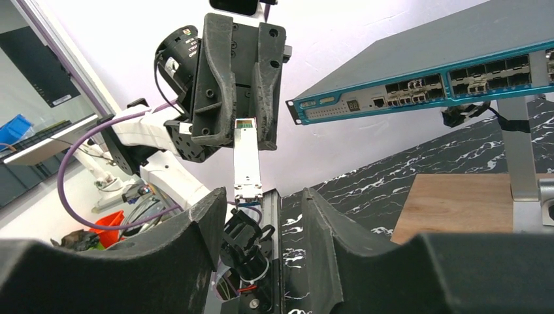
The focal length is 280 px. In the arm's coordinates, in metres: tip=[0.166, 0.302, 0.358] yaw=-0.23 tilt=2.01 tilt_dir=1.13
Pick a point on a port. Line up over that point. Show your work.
Port: at (377, 101)
Going straight down, the gripper lands at: (262, 193)
Error right in the image ≈ 0.125 m
Error up in the image ≈ 0.205 m
Image right, in the arm's axes = (cos(yaw), sin(yaw)) = (cos(-0.23), sin(-0.23)) = (0.974, -0.228)
Image up, in the arm's axes = (-sin(yaw), cos(yaw)) = (0.228, 0.974)
Move = error right × image right + error up × image up = 0.125 × (0.974, -0.228) + 0.205 × (0.228, 0.974) = (0.168, 0.171) m
Target = tip + move = (0.166, 0.302) + (0.168, 0.171) = (0.334, 0.473) m
Distance to move = √(0.168² + 0.171²) = 0.240 m
Lined up before the move (within 0.02 m)? 0.240 ≥ 0.02, so no
